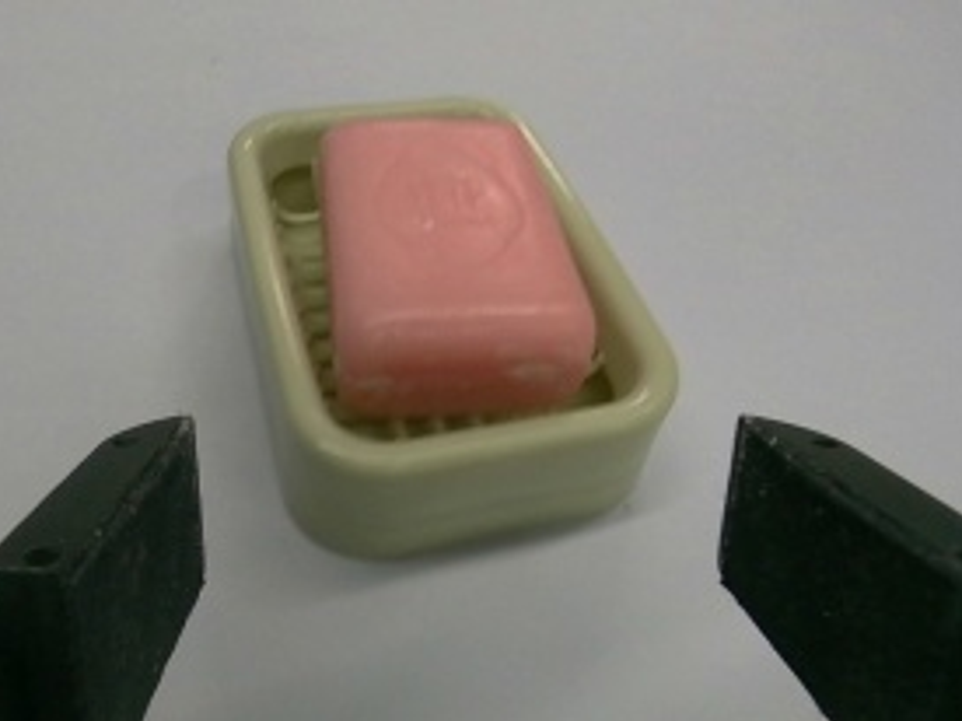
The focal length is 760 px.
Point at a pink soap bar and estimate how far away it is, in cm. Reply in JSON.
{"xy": [460, 306], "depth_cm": 15.1}
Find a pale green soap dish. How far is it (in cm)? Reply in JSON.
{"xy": [400, 484], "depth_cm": 14.6}
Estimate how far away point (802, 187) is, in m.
0.257
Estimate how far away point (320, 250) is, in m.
0.201
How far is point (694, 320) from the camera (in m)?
0.215
